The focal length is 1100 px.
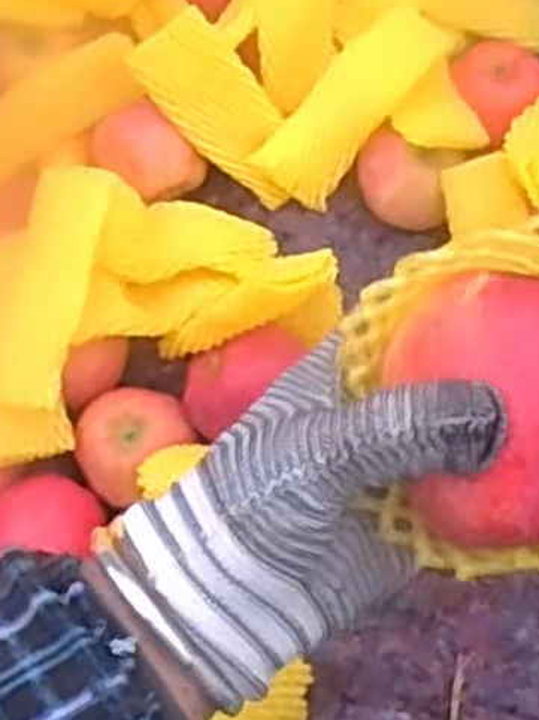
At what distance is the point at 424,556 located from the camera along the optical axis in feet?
1.034

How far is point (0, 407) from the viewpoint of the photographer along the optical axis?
693 millimetres

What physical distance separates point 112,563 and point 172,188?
19.50 inches

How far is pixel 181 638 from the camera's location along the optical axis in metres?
0.306

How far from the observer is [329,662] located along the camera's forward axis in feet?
2.426

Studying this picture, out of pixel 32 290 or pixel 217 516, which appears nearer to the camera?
pixel 217 516

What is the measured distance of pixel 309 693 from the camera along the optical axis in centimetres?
72.1

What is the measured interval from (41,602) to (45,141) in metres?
0.518

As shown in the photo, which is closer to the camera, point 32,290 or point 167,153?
point 32,290

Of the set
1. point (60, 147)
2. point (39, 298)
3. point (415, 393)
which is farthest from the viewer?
point (60, 147)

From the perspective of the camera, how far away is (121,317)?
28.84 inches

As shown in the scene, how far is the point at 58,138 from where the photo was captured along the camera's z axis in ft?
2.511

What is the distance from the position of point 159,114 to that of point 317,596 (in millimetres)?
512

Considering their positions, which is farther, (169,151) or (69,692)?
(169,151)

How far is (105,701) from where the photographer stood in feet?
0.955

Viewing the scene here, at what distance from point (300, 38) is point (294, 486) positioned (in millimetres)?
541

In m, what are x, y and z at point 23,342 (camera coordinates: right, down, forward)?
(-0.150, -0.012, 0.692)

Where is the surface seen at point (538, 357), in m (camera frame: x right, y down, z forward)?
(0.070, 0.000, 0.283)

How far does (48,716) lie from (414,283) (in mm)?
145

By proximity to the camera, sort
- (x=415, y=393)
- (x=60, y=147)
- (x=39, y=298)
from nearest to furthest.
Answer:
(x=415, y=393) < (x=39, y=298) < (x=60, y=147)

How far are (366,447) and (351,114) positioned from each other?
515 mm

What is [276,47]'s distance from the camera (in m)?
0.764

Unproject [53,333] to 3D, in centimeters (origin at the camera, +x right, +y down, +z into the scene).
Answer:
(-13.2, -1.7, 68.9)
